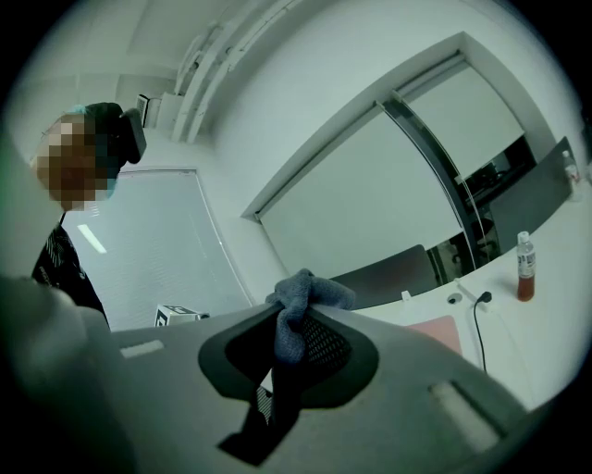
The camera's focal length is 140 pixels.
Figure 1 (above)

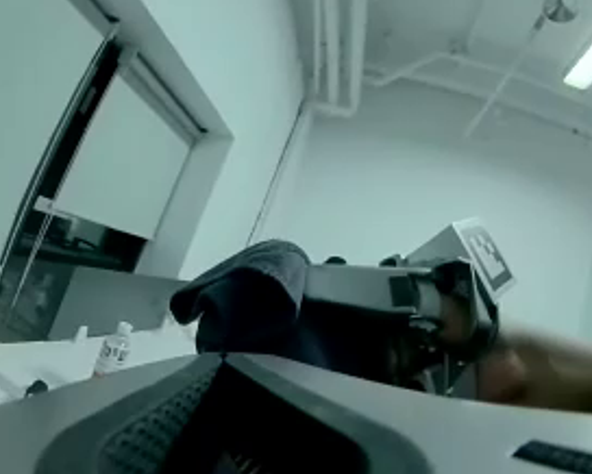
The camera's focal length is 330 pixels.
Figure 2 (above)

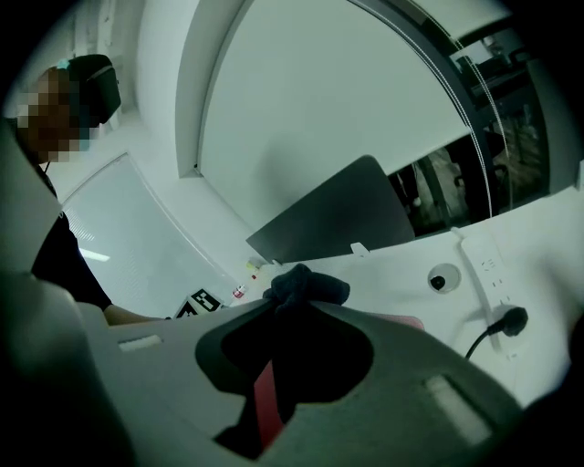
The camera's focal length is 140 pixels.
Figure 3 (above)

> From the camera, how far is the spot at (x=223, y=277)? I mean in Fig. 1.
Looks like 0.898 m.
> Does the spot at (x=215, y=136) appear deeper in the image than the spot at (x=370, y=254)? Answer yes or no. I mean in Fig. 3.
Yes.
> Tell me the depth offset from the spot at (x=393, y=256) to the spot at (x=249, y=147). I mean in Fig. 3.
The spot at (x=249, y=147) is 0.169 m farther back.
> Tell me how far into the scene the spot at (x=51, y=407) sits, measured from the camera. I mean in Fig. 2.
I'd estimate 0.061 m.
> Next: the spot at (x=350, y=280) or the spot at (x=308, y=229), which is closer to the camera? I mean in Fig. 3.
It looks like the spot at (x=350, y=280) is nearer.
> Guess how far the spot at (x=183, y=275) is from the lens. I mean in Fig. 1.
The camera is 0.725 m from the spot at (x=183, y=275).
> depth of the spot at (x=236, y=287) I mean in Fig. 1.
Close to 0.936 m.
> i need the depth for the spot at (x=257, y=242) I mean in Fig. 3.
0.743 m, roughly.
